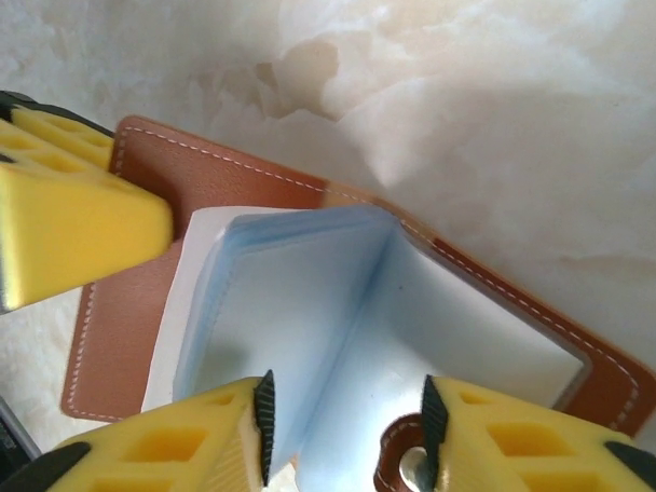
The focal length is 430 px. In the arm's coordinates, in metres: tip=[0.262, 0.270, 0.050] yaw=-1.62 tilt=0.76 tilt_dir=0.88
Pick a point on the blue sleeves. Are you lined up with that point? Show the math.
Blue sleeves: pixel (314, 298)
Where the gripper would land if lowered vertically: (399, 370)
Gap right in the picture ≈ -0.012 m
Gap up in the picture ≈ 0.020 m
Picture right, in the arm's axes = (cos(yaw), sin(yaw)) = (cos(-1.62), sin(-1.62)) = (-0.049, -0.999)
Picture up, in the arm's axes = (-sin(yaw), cos(yaw)) = (0.999, -0.049)
Move = gap right * picture right + gap up * picture up = -0.012 * (-0.049, -0.999) + 0.020 * (0.999, -0.049) = (0.021, 0.011) m
Target = tip + move = (0.262, 0.270) + (0.021, 0.011) = (0.283, 0.281) m
Length of the move = sqrt(0.021^2 + 0.011^2) = 0.024 m
Lined up (within 0.02 m)? 0.024 >= 0.02, so no
